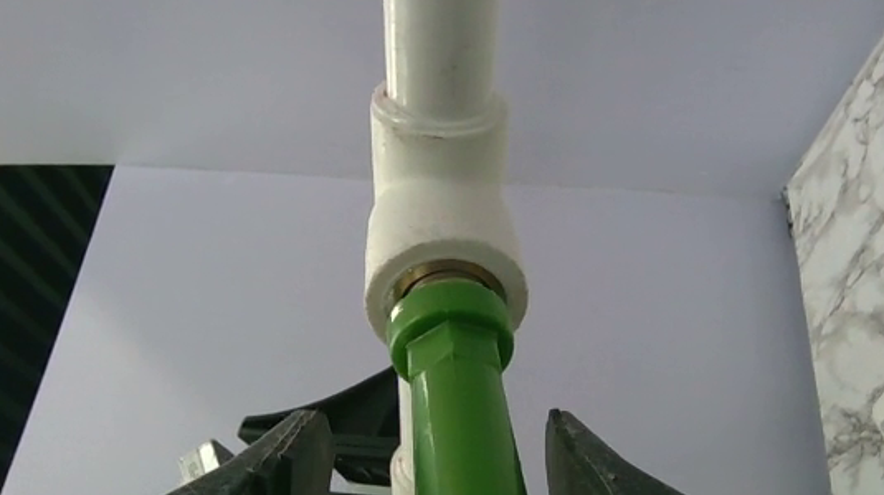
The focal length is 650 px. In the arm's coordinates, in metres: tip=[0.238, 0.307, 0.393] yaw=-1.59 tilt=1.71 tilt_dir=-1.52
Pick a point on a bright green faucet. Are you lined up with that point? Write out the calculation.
Bright green faucet: pixel (465, 490)
Going straight down, the gripper lands: right of the picture
Error right in the picture ≈ -0.024 m
Error up in the picture ≈ -0.022 m
Picture right, in the arm's axes = (cos(yaw), sin(yaw)) = (cos(-1.59), sin(-1.59)) = (-0.019, -1.000)
Picture up, in the arm's axes = (-sin(yaw), cos(yaw)) = (1.000, -0.019)
Move = error right × picture right + error up × picture up = -0.024 × (-0.019, -1.000) + (-0.022) × (1.000, -0.019) = (-0.022, 0.024) m
New position = tip + move = (0.238, 0.307) + (-0.022, 0.024) = (0.216, 0.331) m
Length of the move = √((-0.022)² + 0.024²) = 0.033 m
Lined up (within 0.02 m)? 0.033 ≥ 0.02, so no
